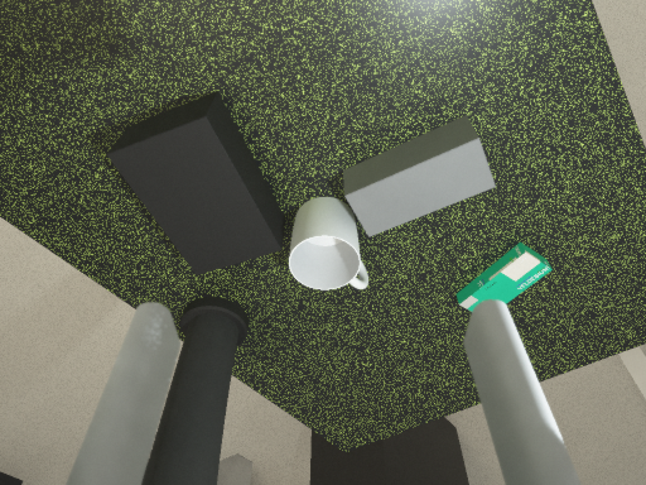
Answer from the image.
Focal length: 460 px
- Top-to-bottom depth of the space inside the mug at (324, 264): 0.070 m
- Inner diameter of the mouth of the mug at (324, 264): 0.072 m
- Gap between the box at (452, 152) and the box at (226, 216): 0.082 m
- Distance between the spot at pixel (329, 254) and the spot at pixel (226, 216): 0.138 m
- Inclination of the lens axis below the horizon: 51°
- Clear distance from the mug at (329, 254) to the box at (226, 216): 0.008 m
